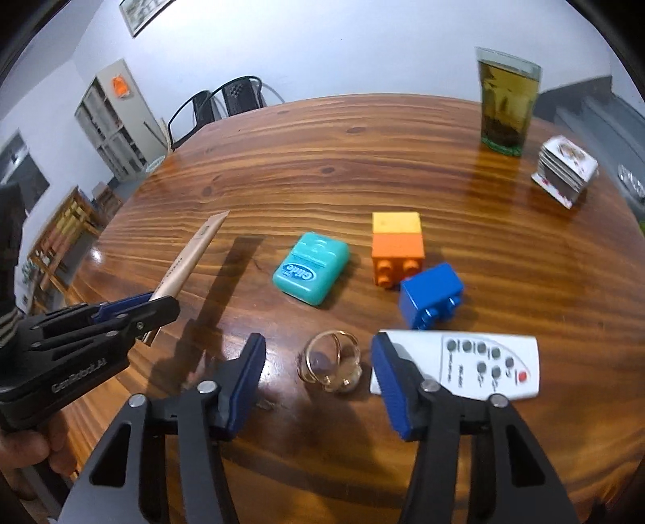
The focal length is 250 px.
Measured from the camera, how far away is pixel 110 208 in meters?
2.421

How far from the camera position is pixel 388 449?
10.7 cm

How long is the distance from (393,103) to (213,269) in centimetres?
40.8

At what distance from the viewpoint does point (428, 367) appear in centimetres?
11.3

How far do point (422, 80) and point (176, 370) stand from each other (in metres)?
1.783

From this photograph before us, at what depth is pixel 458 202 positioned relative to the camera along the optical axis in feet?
0.629

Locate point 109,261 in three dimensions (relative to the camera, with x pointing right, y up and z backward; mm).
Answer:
(-338, 23, -296)

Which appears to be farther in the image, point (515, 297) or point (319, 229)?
point (319, 229)

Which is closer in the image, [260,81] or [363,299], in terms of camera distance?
[363,299]

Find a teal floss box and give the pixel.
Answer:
[309, 267]

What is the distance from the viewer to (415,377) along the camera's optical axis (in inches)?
3.19

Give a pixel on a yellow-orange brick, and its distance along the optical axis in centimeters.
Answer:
(396,250), 14.0 centimeters

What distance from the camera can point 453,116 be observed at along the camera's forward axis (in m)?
0.295

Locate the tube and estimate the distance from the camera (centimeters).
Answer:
(190, 258), 17.5 centimeters

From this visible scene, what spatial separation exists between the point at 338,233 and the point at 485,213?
13.5cm

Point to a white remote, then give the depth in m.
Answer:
(483,367), 0.105 m

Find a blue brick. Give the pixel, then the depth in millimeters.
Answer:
(431,294), 119 millimeters

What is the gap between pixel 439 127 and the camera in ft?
0.909

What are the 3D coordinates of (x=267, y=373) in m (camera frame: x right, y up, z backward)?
(-0.033, -0.063, -0.149)

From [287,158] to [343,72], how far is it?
61.27 inches

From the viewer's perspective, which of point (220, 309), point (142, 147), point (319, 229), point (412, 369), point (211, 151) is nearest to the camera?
point (412, 369)

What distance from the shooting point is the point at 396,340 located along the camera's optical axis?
0.127m

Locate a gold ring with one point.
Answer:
(330, 365)
